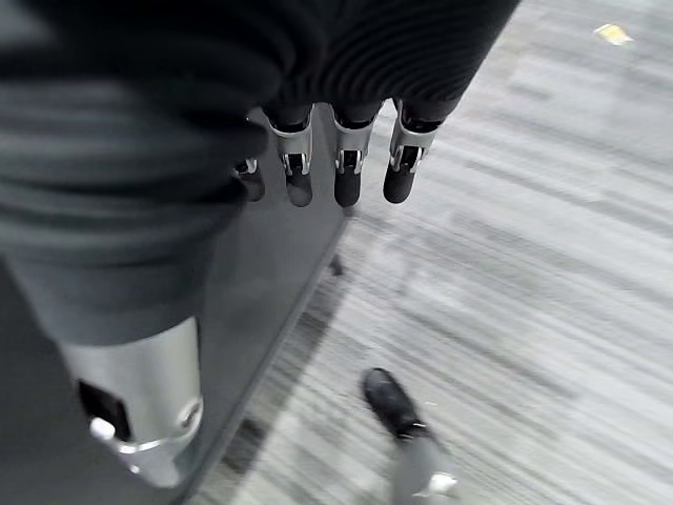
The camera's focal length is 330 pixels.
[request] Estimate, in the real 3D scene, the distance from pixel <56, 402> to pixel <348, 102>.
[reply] 6.3in
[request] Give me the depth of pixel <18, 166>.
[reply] 1.6in
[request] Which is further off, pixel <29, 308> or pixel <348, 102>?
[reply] Pixel <29, 308>
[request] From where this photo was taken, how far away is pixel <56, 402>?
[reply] 5.4in
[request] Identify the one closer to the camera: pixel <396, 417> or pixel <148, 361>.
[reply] Pixel <148, 361>
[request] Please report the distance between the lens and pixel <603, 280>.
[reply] 22.5in
